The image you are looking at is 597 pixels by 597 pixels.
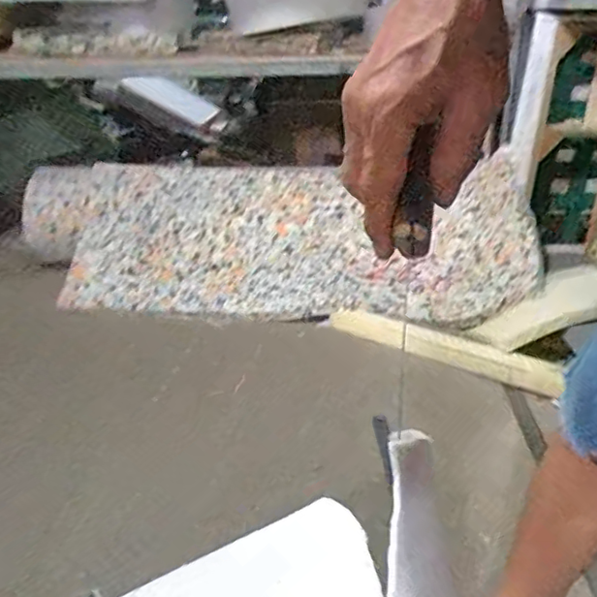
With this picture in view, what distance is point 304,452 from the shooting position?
1121mm

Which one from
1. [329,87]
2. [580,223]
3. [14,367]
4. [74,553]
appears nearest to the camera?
[74,553]

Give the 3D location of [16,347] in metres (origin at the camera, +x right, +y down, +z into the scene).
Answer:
(-0.658, 0.114, 1.386)

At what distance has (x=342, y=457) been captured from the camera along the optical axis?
1093 mm

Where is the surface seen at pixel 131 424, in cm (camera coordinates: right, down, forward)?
(-33.5, 25.3, 118.7)

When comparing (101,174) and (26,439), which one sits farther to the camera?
(101,174)

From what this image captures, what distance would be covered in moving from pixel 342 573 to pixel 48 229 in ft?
5.702

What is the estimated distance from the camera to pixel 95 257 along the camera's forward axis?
167.7cm

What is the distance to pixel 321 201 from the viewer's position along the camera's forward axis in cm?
174.7

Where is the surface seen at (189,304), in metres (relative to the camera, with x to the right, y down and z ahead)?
(-0.294, 0.017, 1.599)

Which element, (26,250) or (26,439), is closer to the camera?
(26,439)

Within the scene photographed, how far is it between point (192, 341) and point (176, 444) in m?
0.377

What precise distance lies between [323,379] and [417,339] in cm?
26.1

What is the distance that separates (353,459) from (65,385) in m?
0.652

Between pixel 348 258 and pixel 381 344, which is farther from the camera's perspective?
pixel 348 258

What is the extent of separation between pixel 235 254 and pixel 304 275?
210 millimetres

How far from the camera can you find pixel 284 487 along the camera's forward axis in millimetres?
1038

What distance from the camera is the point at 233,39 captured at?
1.683 m

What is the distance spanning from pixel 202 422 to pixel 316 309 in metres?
0.476

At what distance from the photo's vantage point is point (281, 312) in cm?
157.4

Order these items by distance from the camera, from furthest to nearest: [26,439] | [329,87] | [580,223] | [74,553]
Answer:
[329,87], [580,223], [26,439], [74,553]

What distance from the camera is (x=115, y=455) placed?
1105mm

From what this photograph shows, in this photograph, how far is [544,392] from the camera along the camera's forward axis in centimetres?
123.3
